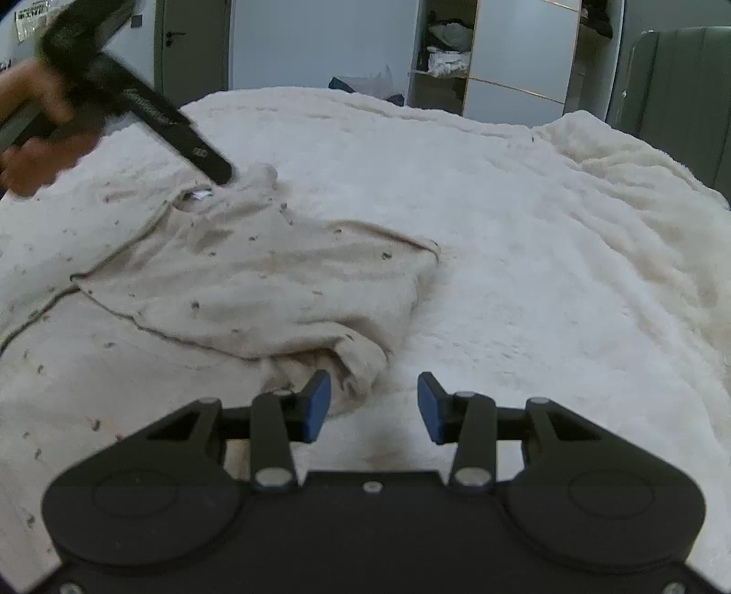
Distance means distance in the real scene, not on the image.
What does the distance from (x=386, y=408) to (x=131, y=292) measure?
0.23m

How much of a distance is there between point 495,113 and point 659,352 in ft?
7.42

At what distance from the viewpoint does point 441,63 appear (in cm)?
186.0

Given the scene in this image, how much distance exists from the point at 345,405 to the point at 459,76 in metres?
2.47

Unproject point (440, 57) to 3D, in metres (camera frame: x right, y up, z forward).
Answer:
(0.453, 1.754, 1.837)

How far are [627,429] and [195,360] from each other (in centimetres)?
28.6

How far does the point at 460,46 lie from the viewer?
70.54 inches

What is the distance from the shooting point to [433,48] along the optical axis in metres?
1.85

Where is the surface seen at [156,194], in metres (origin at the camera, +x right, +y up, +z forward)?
(-0.297, 0.160, 0.373)

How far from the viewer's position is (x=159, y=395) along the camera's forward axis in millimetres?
166

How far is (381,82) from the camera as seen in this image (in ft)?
6.73

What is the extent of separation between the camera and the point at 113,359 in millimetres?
178

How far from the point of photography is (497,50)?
1.65 metres

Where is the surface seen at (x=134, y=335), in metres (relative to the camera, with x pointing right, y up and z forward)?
(-0.170, -0.017, 0.197)

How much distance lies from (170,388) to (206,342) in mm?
38

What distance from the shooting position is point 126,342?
19.1cm

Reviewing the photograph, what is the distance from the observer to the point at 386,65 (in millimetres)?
1988

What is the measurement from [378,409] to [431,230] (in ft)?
0.69
